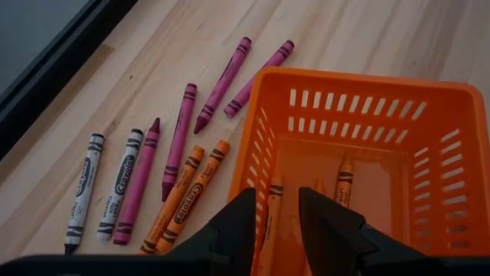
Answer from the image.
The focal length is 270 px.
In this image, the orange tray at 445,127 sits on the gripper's right.
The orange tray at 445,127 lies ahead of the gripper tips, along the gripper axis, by 5 cm.
